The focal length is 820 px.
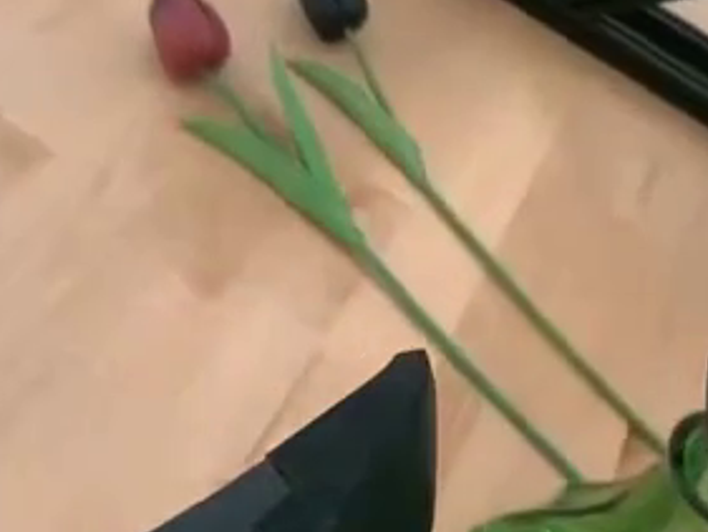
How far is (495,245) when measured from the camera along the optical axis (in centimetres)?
42.4

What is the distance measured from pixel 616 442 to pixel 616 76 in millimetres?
285

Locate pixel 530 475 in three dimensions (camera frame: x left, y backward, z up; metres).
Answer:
(-0.077, -0.351, -0.092)

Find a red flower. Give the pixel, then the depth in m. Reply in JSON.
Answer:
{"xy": [185, 31], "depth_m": 0.399}

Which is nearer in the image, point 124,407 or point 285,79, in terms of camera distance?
point 124,407

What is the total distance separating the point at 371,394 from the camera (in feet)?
0.299

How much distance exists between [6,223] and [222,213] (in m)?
0.085

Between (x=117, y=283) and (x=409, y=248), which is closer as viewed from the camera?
(x=117, y=283)

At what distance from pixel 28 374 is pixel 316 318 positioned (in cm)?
11.2

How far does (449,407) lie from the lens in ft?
1.180

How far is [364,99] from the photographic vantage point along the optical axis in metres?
0.453

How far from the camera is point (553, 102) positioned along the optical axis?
1.681 ft

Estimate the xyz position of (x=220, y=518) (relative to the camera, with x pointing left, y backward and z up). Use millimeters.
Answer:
(10, -67, -20)

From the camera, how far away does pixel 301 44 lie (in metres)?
0.468

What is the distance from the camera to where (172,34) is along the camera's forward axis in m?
0.398

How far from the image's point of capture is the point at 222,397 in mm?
333

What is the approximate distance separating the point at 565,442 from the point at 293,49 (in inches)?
10.16

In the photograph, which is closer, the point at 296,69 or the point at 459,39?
the point at 296,69
